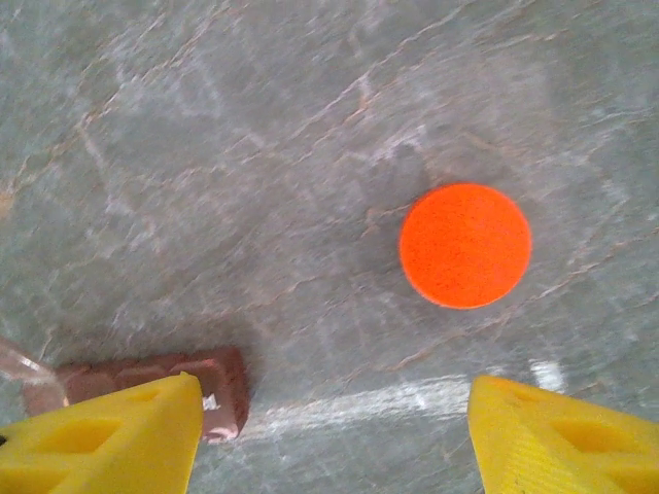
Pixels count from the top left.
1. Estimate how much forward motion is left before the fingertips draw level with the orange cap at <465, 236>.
7.6 centimeters more.
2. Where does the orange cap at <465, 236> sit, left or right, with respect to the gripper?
The answer is right.
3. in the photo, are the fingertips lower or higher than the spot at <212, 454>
In the photo, the fingertips appear higher than the spot at <212, 454>.
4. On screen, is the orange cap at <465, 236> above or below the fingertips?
In the photo, the orange cap at <465, 236> is above the fingertips.
